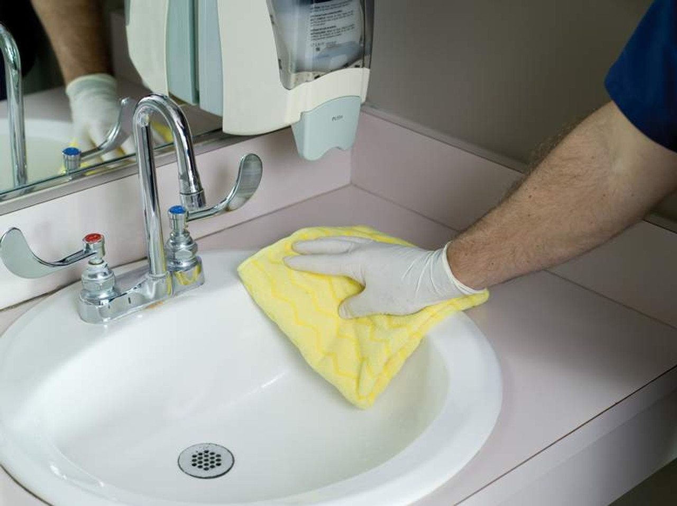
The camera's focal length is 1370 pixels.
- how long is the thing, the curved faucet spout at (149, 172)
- 0.17 m
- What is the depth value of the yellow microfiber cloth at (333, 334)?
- 1.41 m
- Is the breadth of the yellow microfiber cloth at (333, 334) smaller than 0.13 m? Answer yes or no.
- no
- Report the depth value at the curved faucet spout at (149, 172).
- 1.33 m
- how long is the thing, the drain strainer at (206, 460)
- 0.06 m
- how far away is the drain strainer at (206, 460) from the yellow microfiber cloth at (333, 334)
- 0.18 m
